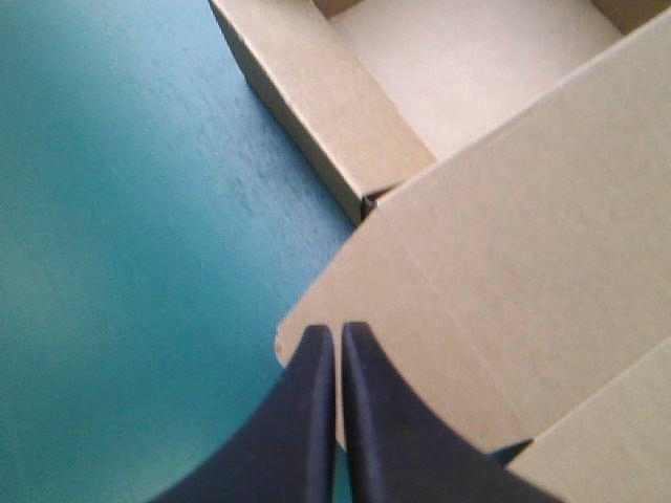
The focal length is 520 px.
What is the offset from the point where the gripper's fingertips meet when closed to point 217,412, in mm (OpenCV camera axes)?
(-81, 99, 243)

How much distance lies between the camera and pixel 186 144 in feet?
1.388

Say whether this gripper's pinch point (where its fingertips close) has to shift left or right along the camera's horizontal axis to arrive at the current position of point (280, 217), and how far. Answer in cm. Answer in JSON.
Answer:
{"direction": "left", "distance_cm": 4.1}

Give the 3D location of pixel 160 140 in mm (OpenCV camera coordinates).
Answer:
(-139, -70, 426)

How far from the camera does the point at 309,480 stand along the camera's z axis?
62 millimetres

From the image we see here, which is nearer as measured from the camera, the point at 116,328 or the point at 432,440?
the point at 432,440

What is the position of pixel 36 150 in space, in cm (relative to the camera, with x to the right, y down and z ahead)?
(-24.4, -6.3, 43.3)

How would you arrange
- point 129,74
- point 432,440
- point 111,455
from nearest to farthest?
point 432,440 < point 111,455 < point 129,74

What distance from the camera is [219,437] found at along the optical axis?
0.359m

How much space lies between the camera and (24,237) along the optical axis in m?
0.412

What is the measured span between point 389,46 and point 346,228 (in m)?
0.161

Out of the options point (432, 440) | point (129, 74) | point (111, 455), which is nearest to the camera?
point (432, 440)

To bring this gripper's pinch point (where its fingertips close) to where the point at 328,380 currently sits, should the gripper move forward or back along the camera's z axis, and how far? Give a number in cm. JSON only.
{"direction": "back", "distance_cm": 2.6}

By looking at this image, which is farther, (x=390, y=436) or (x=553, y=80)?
(x=553, y=80)

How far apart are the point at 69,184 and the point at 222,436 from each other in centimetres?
23.3

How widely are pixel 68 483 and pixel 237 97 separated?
0.309m

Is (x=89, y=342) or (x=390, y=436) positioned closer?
(x=390, y=436)

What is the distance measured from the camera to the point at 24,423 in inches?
14.64

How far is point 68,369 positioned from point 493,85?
387mm

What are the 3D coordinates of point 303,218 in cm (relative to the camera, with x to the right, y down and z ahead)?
(-2.1, -0.6, 39.7)

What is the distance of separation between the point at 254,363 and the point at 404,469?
12.59 inches

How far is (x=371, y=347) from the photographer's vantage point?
10.1 cm

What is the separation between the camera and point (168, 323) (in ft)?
1.255

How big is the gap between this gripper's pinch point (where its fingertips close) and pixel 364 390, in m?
0.034

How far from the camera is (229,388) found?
36.7 centimetres

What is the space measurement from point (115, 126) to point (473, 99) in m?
0.293

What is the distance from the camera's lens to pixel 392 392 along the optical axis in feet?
0.282
